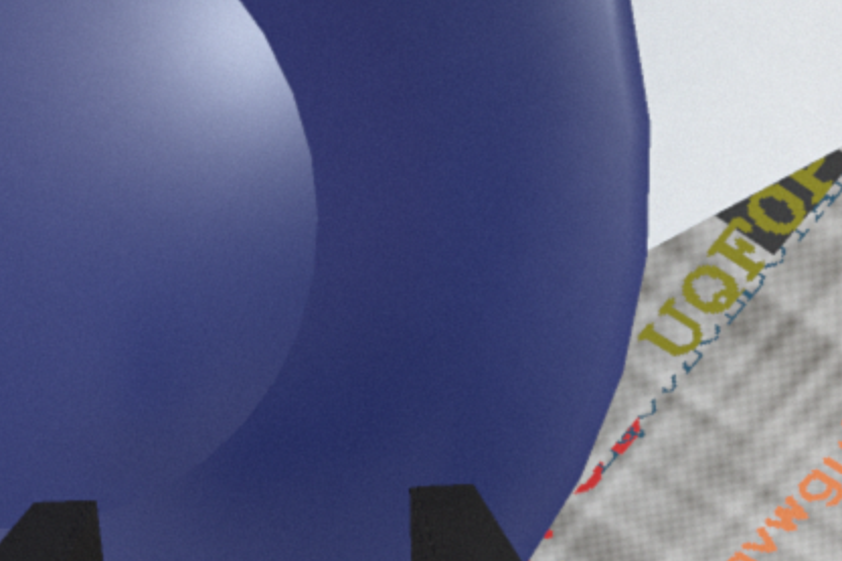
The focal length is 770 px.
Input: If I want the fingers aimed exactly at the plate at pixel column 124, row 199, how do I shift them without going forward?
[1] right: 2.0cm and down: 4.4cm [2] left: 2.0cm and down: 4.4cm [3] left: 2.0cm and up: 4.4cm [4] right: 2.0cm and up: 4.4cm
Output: [3]
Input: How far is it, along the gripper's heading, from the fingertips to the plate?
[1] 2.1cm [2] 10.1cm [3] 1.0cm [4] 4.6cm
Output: [1]
